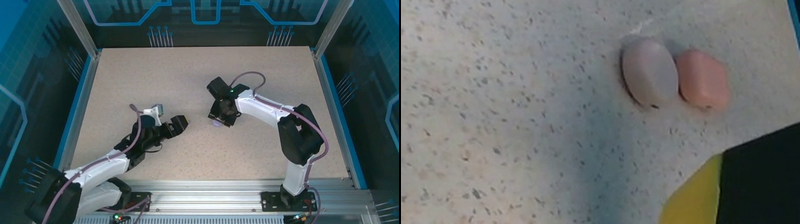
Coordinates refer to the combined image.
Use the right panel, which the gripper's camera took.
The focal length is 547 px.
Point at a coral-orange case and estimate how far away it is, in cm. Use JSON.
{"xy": [703, 80], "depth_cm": 41.2}
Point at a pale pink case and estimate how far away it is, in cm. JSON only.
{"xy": [648, 71], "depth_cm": 35.2}
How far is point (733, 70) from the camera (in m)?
0.524
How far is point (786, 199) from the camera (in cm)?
18.6
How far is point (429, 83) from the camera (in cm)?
23.9
